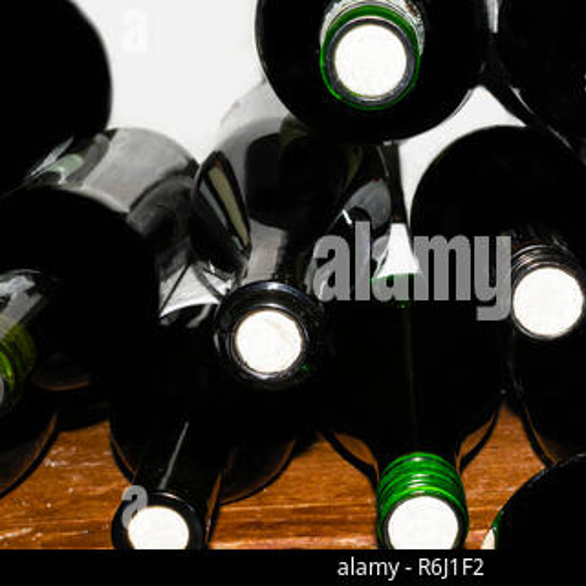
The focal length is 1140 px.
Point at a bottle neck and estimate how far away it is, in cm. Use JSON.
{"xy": [173, 491], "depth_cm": 38.3}
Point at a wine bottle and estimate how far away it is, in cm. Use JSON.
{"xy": [412, 407], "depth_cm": 47.1}
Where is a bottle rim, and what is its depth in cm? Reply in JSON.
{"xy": [422, 504], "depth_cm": 37.0}
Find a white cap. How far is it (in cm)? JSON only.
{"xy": [372, 61], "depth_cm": 36.2}
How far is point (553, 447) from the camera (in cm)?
47.1
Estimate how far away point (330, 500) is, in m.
0.459
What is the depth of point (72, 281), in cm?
44.0
